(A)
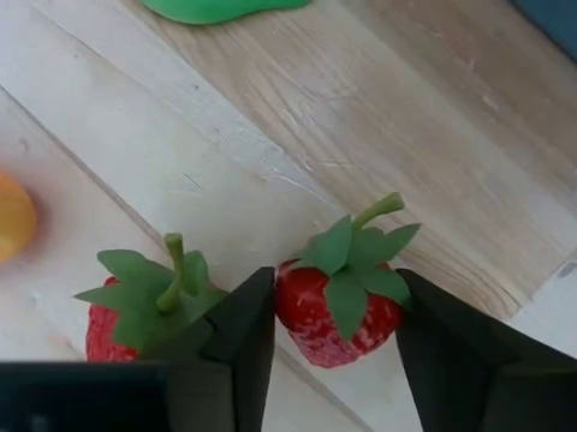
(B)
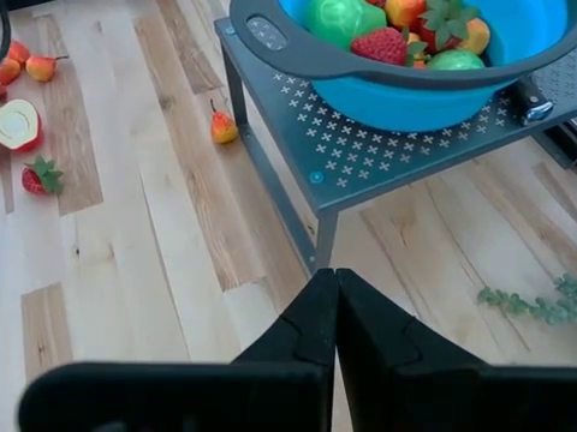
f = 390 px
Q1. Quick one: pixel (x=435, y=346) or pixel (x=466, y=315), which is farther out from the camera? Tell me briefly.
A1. The farther one is pixel (x=466, y=315).

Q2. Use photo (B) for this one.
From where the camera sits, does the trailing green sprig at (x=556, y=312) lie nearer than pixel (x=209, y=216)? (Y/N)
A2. Y

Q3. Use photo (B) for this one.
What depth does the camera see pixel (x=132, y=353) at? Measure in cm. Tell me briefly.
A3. About 34.0 centimetres.

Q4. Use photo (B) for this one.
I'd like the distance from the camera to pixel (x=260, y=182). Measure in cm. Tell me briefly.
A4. 42.5 centimetres or so.

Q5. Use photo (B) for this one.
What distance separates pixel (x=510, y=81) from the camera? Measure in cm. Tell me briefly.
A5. Looks like 20.3 centimetres.

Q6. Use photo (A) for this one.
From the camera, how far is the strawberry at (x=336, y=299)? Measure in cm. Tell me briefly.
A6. About 8.9 centimetres.

